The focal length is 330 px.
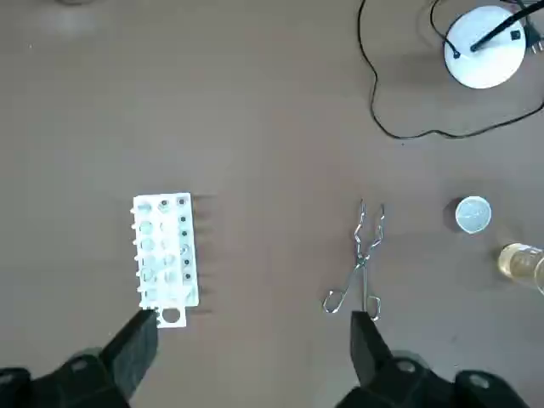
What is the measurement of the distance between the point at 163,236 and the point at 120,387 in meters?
0.450

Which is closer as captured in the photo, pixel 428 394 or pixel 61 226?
pixel 428 394

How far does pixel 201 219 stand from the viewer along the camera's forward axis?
628 millimetres

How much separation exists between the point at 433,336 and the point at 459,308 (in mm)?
74

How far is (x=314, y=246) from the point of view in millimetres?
631

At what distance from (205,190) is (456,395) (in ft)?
1.864

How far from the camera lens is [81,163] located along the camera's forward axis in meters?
0.620

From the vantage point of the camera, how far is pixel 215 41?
59.5 cm

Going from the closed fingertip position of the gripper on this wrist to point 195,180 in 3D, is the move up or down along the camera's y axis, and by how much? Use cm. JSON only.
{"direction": "up", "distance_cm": 10.3}

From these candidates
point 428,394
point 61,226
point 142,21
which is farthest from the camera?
point 61,226

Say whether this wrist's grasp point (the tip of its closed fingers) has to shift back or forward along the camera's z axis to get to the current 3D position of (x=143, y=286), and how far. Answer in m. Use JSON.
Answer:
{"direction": "forward", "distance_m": 0.392}

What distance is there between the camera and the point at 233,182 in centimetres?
62.1

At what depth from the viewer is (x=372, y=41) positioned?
23.31 inches

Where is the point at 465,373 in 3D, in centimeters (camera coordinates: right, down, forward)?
(5.3, 4.6, 9.1)

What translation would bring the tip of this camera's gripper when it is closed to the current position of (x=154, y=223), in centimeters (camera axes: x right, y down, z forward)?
(-18.7, -2.6, 38.3)

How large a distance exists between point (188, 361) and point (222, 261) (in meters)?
0.219

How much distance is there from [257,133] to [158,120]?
0.186 meters

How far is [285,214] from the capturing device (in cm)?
62.6

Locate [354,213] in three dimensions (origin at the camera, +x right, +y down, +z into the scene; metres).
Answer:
(0.154, 0.010, 0.624)

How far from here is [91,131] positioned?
614mm

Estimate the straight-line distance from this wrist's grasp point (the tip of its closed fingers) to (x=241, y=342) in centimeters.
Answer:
54.3

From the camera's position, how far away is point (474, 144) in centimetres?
60.9

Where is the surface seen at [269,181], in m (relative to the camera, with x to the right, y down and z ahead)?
(-0.007, -0.051, 0.620)

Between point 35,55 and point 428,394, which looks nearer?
point 428,394

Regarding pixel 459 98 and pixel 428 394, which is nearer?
pixel 428 394

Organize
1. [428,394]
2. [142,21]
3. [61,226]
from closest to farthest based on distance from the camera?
[428,394]
[142,21]
[61,226]

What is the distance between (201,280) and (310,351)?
258mm
